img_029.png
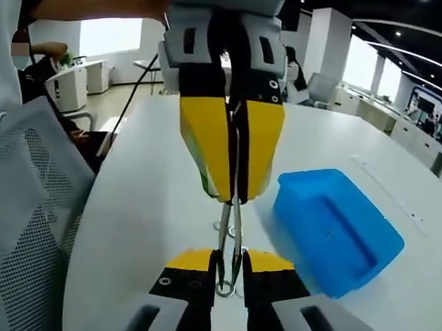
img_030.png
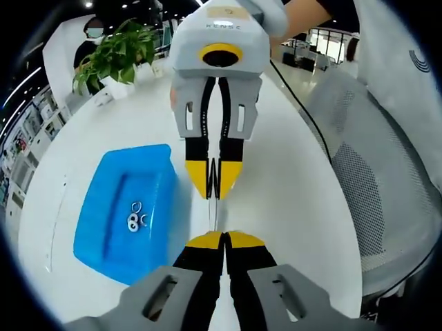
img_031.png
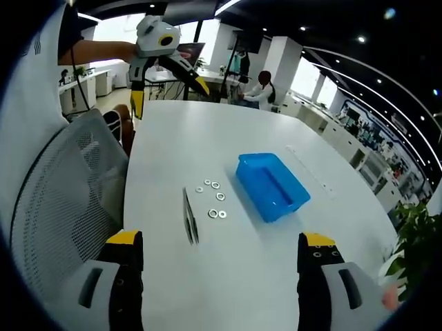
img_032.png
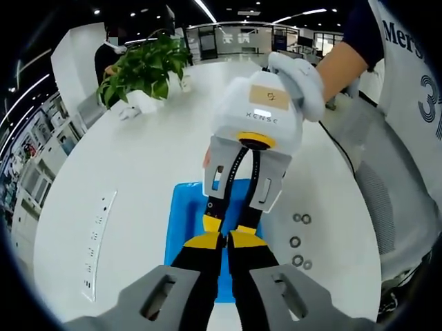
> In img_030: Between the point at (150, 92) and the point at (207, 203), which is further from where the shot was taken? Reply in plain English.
My answer is the point at (150, 92).
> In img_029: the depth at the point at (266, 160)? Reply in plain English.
Close to 87 mm.
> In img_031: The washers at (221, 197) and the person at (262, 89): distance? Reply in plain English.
I'd say 2259 mm.
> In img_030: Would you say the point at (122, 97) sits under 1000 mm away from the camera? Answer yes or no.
yes
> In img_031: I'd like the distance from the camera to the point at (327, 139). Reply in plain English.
Around 2121 mm.
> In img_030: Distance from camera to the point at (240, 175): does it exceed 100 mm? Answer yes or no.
yes
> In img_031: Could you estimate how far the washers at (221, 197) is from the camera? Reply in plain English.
Roughly 309 mm from the viewpoint.
